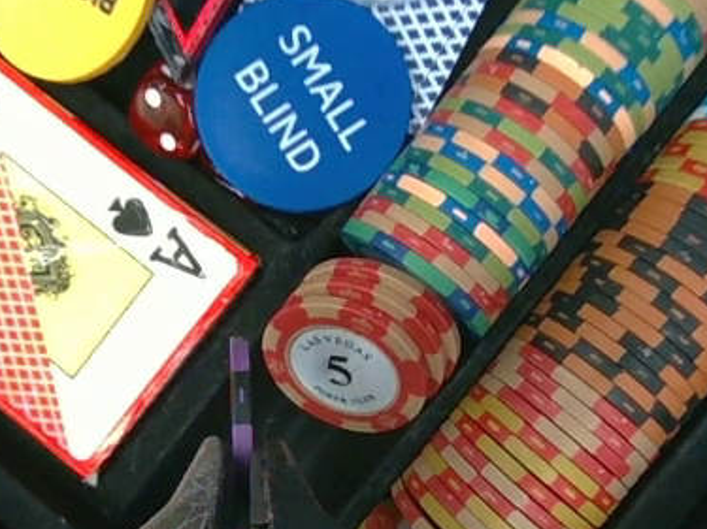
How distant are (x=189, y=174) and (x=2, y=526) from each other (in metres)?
0.092

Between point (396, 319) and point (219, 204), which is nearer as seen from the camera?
point (396, 319)

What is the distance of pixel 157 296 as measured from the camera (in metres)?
0.185

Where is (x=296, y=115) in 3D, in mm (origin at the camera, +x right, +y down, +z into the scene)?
(-13, -33, 186)

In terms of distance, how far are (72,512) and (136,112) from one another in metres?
0.094

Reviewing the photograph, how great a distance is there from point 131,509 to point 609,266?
0.120 m

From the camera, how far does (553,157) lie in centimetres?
17.2

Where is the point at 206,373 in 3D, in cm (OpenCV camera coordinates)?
(-3.5, 2.6, 18.7)

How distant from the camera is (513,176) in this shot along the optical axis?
0.170 m

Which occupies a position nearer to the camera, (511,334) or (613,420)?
(613,420)

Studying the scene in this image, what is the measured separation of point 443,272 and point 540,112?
1.47 inches

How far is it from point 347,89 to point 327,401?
7.2 cm

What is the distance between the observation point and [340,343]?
181 millimetres

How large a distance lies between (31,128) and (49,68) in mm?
15

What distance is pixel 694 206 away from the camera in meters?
0.173

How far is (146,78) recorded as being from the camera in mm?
191

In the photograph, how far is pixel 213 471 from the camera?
12.0cm

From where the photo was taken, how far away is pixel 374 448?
0.629 feet

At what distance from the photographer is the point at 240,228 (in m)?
0.194

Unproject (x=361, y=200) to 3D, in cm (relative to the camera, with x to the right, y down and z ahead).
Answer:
(0.1, -1.4, 19.2)
